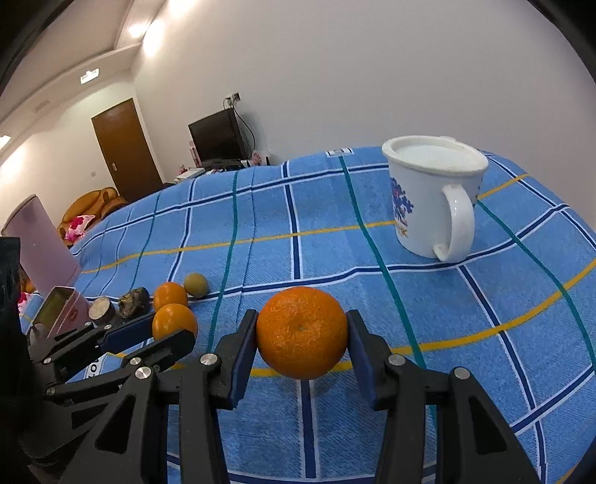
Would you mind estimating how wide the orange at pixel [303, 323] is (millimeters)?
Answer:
43 millimeters
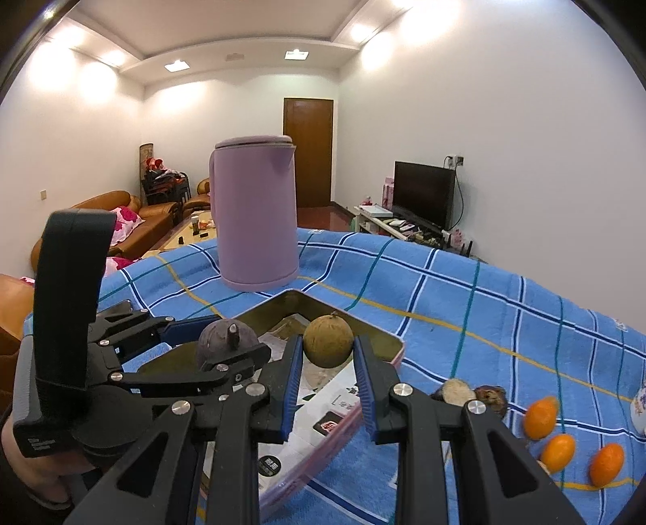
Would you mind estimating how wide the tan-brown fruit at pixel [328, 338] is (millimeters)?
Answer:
26 millimeters
